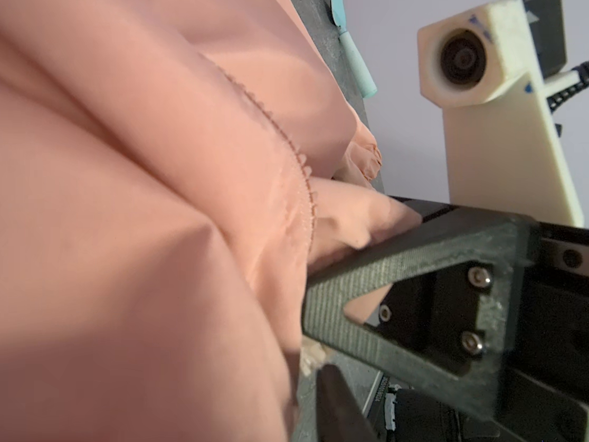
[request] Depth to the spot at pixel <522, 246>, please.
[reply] It's roughly 12.6 cm from the lens.
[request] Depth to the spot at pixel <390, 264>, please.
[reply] It's roughly 11.7 cm from the lens.
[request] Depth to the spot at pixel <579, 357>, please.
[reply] It's roughly 12.2 cm from the lens.
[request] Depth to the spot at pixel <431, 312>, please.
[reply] It's roughly 14.1 cm from the lens.
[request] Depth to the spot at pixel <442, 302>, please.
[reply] It's roughly 13.7 cm from the lens.
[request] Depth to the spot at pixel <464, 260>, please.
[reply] It's roughly 12.2 cm from the lens.
